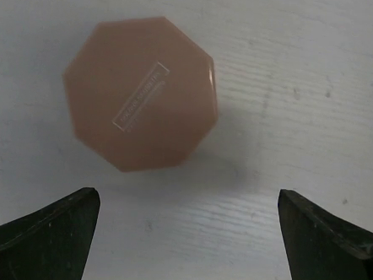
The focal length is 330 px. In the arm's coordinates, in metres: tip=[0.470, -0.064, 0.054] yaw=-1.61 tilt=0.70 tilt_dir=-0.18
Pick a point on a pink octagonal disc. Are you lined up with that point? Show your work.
Pink octagonal disc: pixel (141, 93)
Spot straight below the gripper: (182, 179)
Error right in the picture ≈ -0.019 m
Error up in the picture ≈ 0.046 m
Picture right, in the arm's axes = (cos(yaw), sin(yaw)) = (cos(-1.61), sin(-1.61)) = (-0.039, -0.999)
Picture up, in the arm's axes = (-sin(yaw), cos(yaw)) = (0.999, -0.039)
Move = error right * picture right + error up * picture up = -0.019 * (-0.039, -0.999) + 0.046 * (0.999, -0.039) = (0.047, 0.017) m
Target = tip + move = (0.470, -0.064) + (0.047, 0.017) = (0.517, -0.047) m
Distance to move = sqrt(0.047^2 + 0.017^2) = 0.050 m
Lined up (within 0.02 m)? 0.050 >= 0.02, so no
